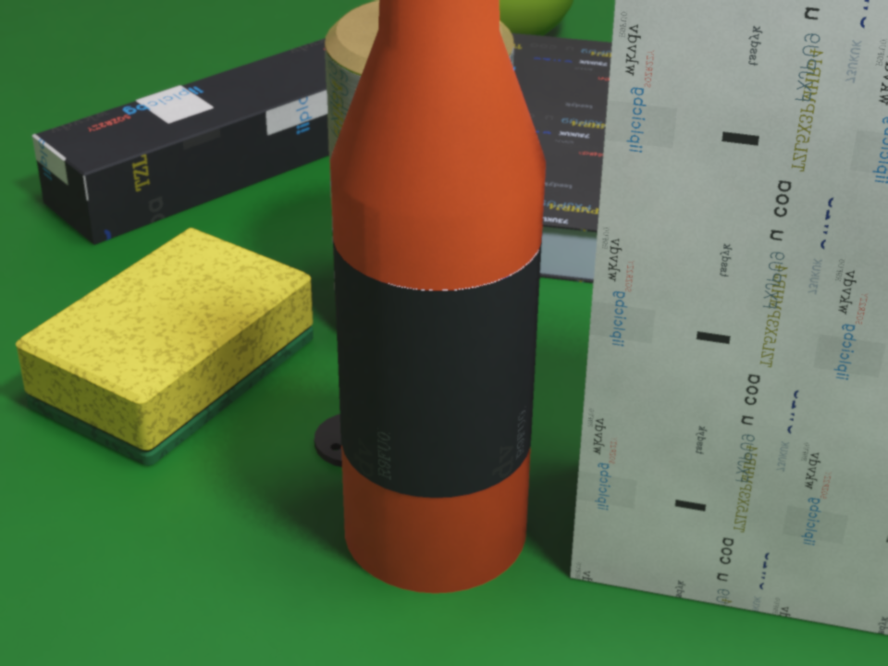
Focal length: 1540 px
What distance separates the sponge at column 166, row 344 from the camera? Report lengths in centimetres. Roughly is fine. Approximately 54 cm.
From this vantage point, how far off is the box at column 186, row 144? Report lengths in centimetres. Roughly is fine. Around 65 cm.
Can you tell how far the point at column 745, row 340 is from the camera? Report lengths in centimetres. Roughly is fine. It's roughly 42 cm from the lens.
Which is further off, the point at column 302, row 89 or the point at column 709, row 291? Looks like the point at column 302, row 89.
The point at column 573, row 11 closer than 180 cm to the lens? Yes.
Find the distance between the point at column 313, row 418 and the camera. Report lengths in centimetres. Roughly is fine. About 55 cm from the camera.
